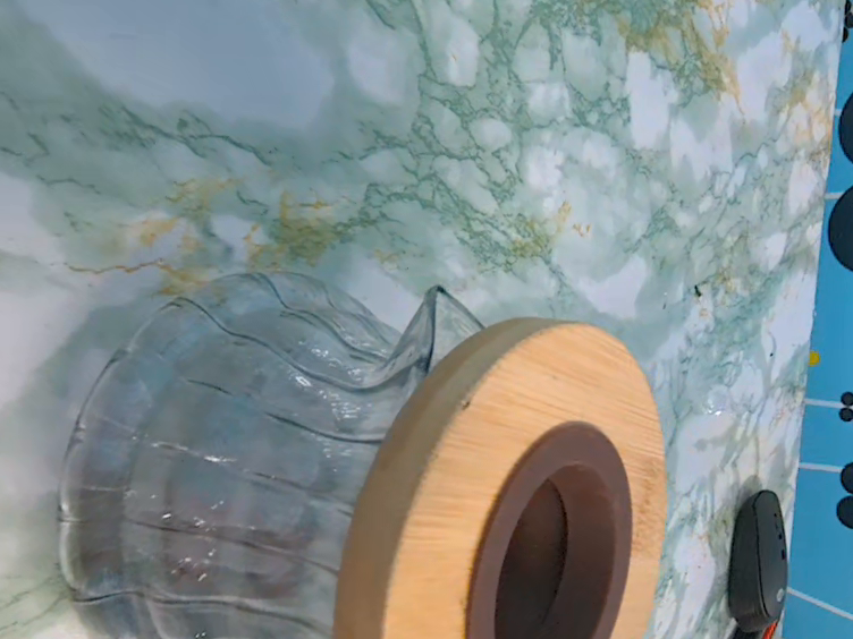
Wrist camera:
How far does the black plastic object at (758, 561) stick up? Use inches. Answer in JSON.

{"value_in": 1.0}

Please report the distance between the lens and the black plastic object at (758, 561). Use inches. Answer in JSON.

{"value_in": 21.2}

